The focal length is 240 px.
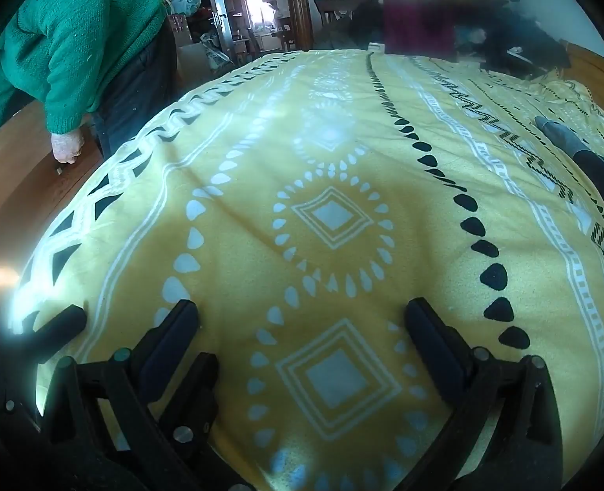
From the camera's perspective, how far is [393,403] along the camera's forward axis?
0.066 meters

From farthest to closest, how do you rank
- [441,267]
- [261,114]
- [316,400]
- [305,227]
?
[261,114]
[305,227]
[441,267]
[316,400]

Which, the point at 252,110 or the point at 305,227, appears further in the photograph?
the point at 252,110

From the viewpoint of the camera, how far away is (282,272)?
0.111 m

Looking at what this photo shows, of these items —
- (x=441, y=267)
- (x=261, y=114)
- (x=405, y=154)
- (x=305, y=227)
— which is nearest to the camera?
(x=441, y=267)

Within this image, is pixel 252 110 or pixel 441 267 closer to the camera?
pixel 441 267

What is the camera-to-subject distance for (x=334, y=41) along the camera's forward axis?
1.244m

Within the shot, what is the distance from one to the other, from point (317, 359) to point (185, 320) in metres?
0.054

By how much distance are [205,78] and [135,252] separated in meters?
2.397

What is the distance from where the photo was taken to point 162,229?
0.494 ft

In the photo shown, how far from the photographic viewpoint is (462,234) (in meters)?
0.109

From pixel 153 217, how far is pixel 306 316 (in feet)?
0.488

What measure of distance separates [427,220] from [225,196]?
0.431ft

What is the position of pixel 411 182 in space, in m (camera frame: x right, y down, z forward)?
(0.072, -0.041, 0.144)

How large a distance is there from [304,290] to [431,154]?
0.161 metres

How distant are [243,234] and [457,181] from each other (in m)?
0.151

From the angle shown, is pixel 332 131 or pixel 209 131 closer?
pixel 332 131

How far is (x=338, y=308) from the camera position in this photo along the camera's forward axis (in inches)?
3.75

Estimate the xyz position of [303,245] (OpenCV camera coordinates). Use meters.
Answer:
(0.001, 0.000, 0.122)

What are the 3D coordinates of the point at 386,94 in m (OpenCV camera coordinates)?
(0.132, -0.231, 0.305)

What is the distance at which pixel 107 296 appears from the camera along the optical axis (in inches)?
4.59

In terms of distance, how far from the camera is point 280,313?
0.317ft

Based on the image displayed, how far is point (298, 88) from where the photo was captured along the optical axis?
34.9cm
